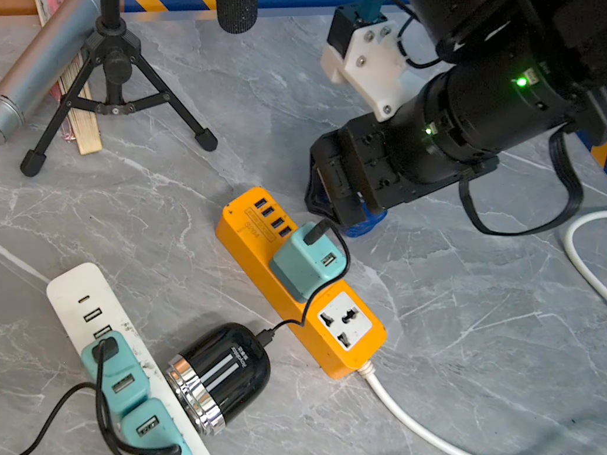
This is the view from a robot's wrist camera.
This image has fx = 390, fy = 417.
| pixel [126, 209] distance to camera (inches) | 12.7 |
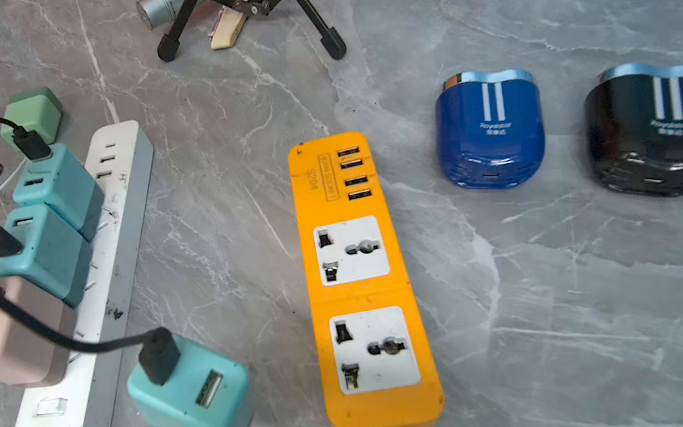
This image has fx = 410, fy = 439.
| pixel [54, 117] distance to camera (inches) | 13.1 |
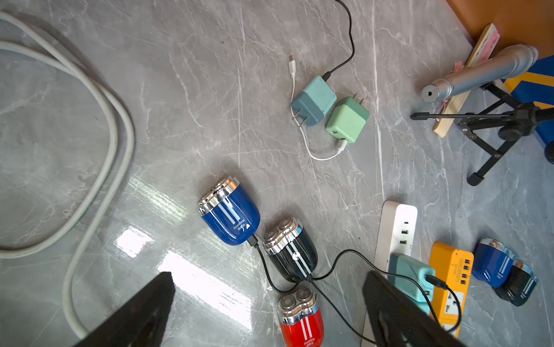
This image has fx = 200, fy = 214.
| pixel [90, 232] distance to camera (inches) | 7.6 |
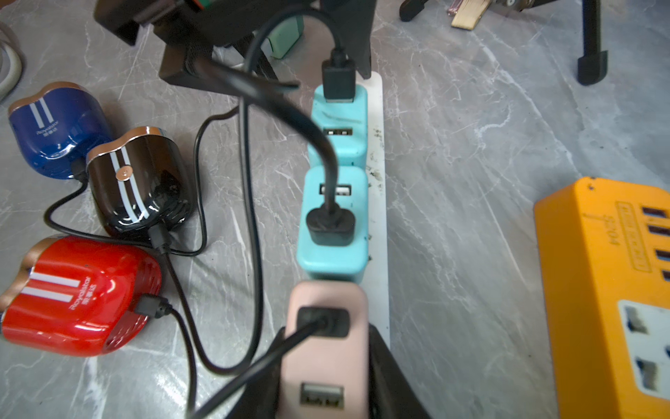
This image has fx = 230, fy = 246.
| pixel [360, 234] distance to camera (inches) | 3.2 |
